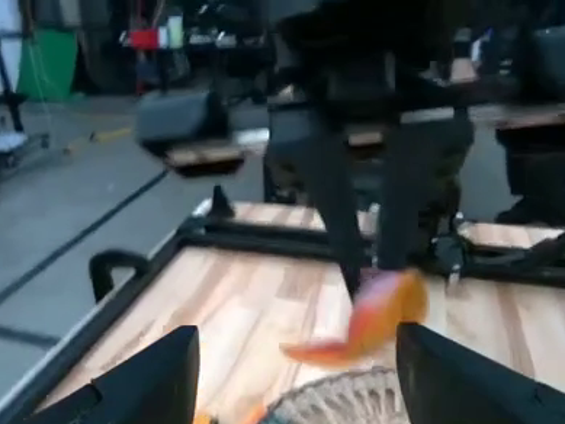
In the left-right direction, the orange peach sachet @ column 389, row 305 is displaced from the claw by 3 cm to the right.
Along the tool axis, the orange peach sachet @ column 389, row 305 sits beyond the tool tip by 5 cm.
